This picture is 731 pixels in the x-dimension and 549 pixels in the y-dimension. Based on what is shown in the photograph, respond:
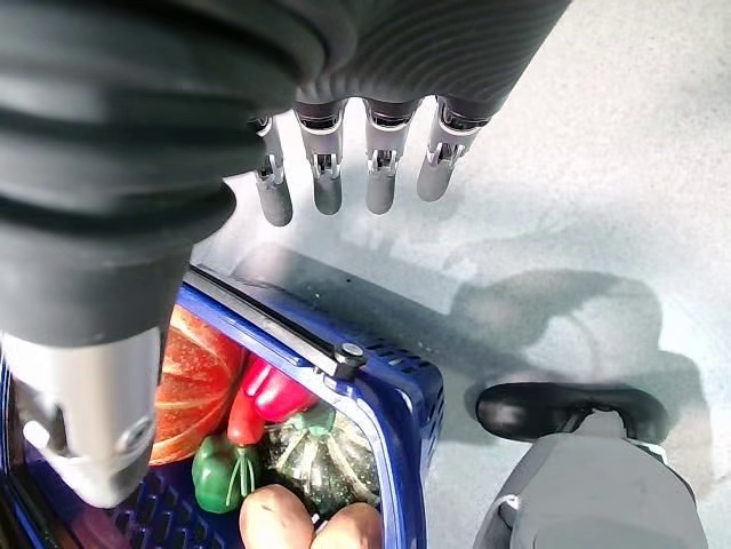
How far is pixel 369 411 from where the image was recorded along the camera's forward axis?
21.3 centimetres

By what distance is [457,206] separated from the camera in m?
0.576

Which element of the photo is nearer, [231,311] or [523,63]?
[523,63]

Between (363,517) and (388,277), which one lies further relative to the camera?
(388,277)

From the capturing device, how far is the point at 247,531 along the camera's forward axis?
0.390 metres

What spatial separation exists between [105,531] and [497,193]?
64.7cm

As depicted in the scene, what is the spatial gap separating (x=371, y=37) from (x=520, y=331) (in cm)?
53.8

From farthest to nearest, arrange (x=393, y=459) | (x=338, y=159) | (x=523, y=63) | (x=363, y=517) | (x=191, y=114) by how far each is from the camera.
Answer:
(x=363, y=517) > (x=393, y=459) > (x=338, y=159) > (x=523, y=63) > (x=191, y=114)

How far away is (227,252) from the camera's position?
770mm

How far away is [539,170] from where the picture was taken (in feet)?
1.756

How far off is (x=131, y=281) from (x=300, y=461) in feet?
1.437

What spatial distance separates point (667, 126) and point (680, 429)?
396mm

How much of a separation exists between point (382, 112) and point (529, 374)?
500 mm

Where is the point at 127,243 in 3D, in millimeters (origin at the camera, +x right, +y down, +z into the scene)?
(-31, -7, 52)

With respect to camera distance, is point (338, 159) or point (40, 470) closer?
point (338, 159)

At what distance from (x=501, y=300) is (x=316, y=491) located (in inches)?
14.38

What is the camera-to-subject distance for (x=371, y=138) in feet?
0.519

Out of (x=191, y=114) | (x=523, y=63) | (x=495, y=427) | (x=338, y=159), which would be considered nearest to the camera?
(x=191, y=114)

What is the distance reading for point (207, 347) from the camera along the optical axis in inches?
16.41

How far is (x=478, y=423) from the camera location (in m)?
0.551

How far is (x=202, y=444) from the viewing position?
16.99 inches

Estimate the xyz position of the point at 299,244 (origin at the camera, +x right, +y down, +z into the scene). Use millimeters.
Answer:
(-92, -92, 694)

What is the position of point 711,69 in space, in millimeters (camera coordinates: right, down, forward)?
(476, -292, 462)
